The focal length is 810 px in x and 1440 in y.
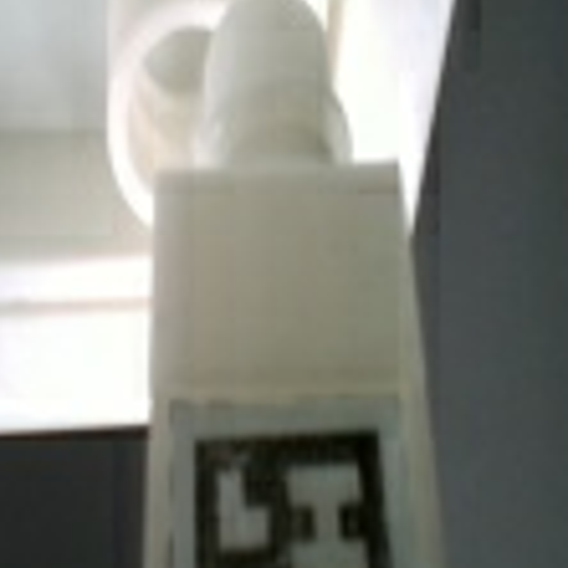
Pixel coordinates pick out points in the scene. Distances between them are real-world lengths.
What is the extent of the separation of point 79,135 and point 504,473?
15.4 centimetres

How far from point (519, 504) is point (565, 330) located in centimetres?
4.5

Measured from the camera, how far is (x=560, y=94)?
0.212m

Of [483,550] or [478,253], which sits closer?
[478,253]

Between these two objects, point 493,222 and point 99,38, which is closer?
point 99,38

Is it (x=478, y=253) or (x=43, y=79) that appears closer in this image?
(x=43, y=79)

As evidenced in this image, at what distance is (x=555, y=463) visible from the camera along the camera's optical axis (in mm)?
270

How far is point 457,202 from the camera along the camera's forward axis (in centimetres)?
22.0

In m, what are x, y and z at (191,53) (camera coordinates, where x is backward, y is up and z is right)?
(-0.185, 0.030, -0.021)

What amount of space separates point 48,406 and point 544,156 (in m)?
0.133

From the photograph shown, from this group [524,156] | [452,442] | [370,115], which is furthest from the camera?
[452,442]

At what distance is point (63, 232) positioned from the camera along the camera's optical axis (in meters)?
0.175

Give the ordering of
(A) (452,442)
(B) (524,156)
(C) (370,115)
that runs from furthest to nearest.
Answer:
1. (A) (452,442)
2. (B) (524,156)
3. (C) (370,115)

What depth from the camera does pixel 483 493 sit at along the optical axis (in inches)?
10.61

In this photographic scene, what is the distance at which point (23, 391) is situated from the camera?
0.596ft

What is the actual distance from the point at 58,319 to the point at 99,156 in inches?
0.94

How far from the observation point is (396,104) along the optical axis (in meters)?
0.162

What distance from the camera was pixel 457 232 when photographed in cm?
22.4

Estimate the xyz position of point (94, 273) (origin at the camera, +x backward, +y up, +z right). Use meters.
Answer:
(-0.175, 0.001, -0.041)

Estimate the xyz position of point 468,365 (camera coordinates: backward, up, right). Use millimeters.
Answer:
(-245, -14, 55)

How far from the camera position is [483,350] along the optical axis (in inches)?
9.59

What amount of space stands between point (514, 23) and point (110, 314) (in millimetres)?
105
